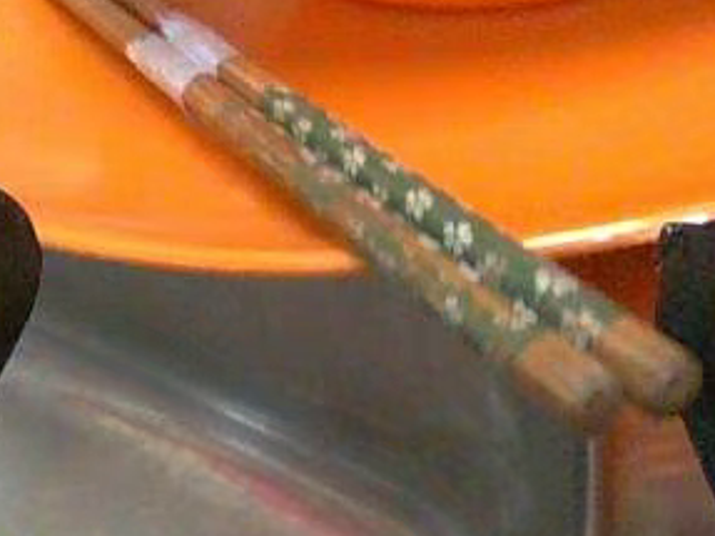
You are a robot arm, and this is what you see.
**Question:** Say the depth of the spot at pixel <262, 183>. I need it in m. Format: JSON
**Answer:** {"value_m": 0.148}

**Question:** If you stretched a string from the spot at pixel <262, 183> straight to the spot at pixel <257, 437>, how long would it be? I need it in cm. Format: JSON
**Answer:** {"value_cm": 18.2}

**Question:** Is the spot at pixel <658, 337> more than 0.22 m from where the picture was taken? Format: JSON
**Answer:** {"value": false}

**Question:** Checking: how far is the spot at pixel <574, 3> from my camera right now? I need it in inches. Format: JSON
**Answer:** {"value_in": 7.2}

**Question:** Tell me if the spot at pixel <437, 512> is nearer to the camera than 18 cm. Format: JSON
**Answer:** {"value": false}

